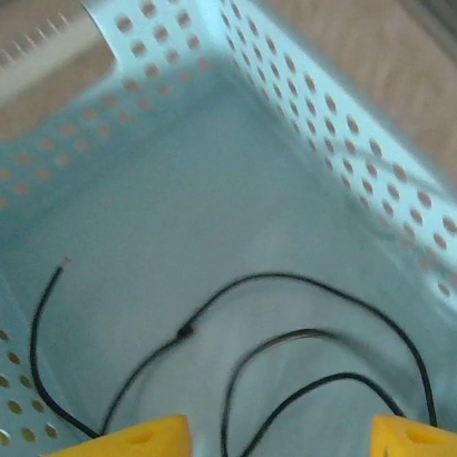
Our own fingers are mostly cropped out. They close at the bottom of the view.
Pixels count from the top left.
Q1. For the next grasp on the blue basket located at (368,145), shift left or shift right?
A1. right

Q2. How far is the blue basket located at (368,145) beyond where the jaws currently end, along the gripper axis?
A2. 4.8 inches

